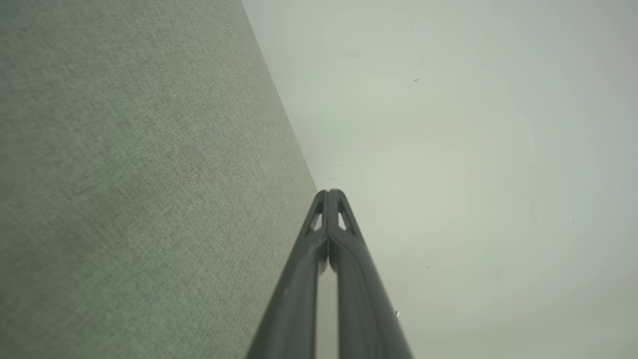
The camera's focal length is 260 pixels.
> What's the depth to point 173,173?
Close to 18.5 cm.
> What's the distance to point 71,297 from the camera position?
Its depth is about 11.2 cm.
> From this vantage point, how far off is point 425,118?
Its depth is about 57.2 cm.
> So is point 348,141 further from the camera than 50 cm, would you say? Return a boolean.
true
